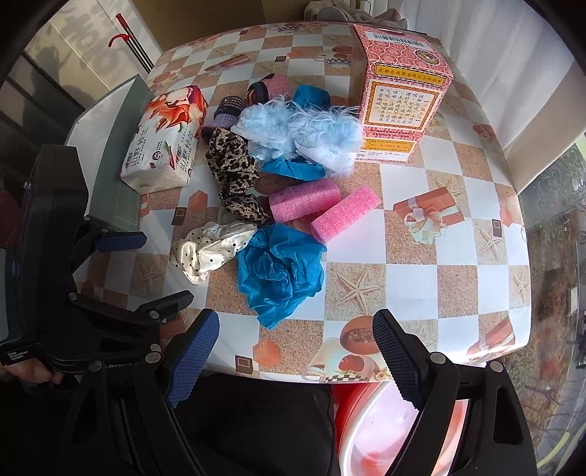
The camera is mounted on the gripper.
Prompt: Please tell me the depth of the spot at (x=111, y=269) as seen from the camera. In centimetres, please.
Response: 26.2 cm

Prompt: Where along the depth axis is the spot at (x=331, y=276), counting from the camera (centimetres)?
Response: 23.5 cm

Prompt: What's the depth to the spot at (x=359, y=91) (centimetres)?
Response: 16.3 cm

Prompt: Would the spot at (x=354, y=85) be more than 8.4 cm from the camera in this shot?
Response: yes

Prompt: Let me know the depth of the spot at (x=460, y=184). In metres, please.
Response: 0.241 m

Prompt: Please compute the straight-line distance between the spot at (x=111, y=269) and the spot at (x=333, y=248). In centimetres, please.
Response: 32.7 cm

